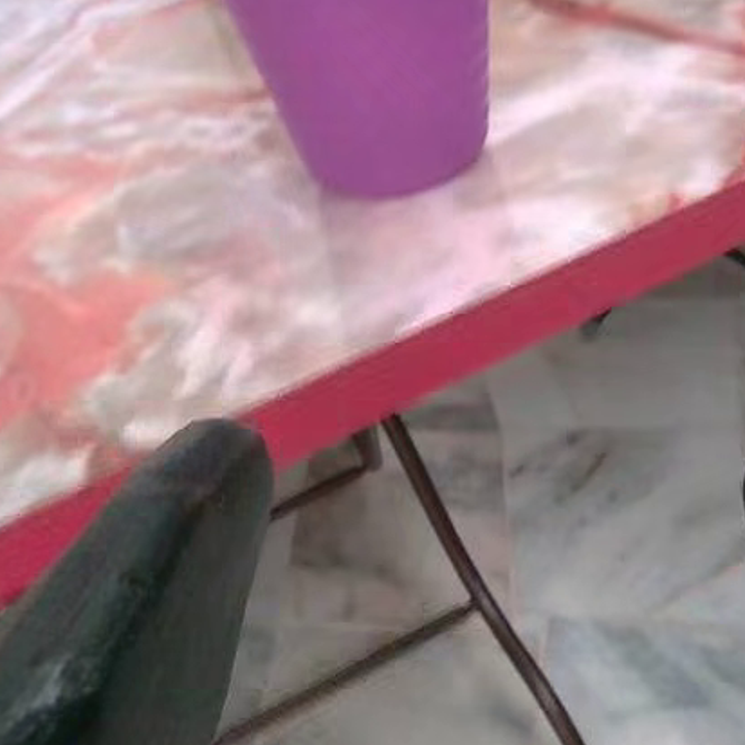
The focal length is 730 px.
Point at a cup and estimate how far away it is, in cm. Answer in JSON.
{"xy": [363, 85], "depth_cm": 17.7}
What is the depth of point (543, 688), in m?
0.741
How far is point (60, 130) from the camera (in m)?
0.297
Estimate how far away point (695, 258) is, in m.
0.191
